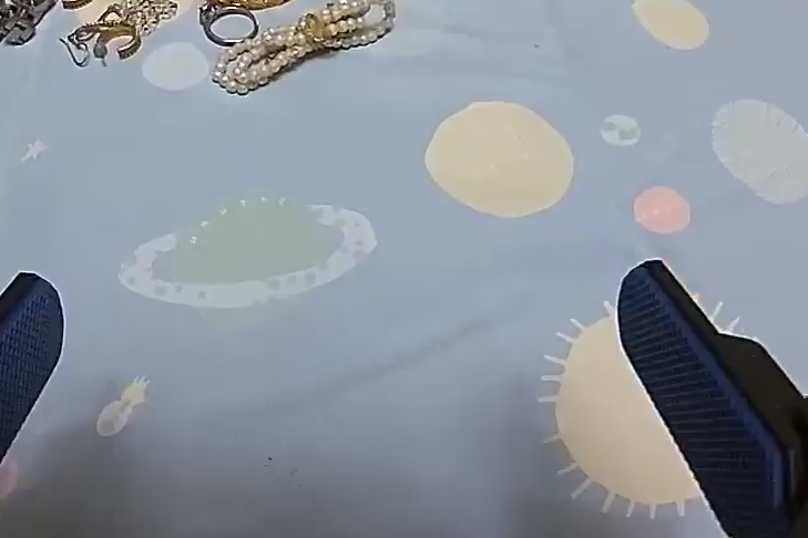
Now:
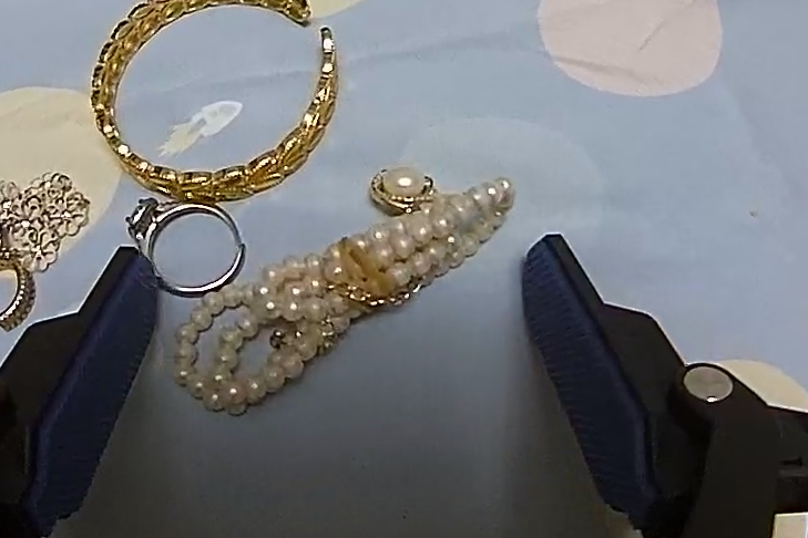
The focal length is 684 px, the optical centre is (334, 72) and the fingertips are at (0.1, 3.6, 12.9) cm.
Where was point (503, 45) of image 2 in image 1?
out of view
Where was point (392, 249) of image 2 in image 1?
[330, 16]
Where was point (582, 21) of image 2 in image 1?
out of view
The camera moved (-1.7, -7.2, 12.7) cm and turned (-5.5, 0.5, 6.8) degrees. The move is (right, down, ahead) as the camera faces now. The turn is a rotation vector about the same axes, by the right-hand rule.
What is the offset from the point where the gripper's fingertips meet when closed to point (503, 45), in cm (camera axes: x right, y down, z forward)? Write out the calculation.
In image 1: out of view, so can't triangulate
Depth by eye ≈ 15.3 cm
Right of the camera = (x − centre x) × depth / focal length = (503 − 334) × 15.3 / 684 = 3.8 cm
Down from the camera = (y − centre y) × depth / focal length = (45 − 72) × 15.3 / 684 = -0.6 cm
Offset = (right, down, depth) − fingertips = (3.8, -0.6, 15.3) − (0.1, 3.6, 12.9) = (3.7, -4.2, 2.4) cm
Would closing now pinch that exact spot? no
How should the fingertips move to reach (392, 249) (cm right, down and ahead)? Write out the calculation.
In image 1: (330, 16)
Lens distortion: small
Corrected for the turn = (330, 16) rotated by (5.5, -0.5, -6.8) degrees = (313, -49)
Shift in y = -49 − 249 = -298 px
Pixels from centre = -49 − 72 = -121 px
Depth = (focal length × move down − pixels from centre × move ahead) / shift = (684 × (-7.2) − (-121) × 12.7) / (-298) = (-4924.8 − (-1536.7)) / (-298) = -3388.1 / (-298) = 11.4 cm
Right of the camera = (x − centre x) × depth / focal length = (392 − 334) × 11.4 / 684 = 1.0 cm
Down from the camera = (y − centre y) × depth / focal length = (249 − 72) × 11.4 / 684 = 2.9 cm
Offset = (right, down, depth) − fingertips = (1.0, 2.9, 11.4) − (0.1, 3.6, 12.9) = (0.9, -0.7, -1.5) cm
Would closing now pinch that exact spot? maybe
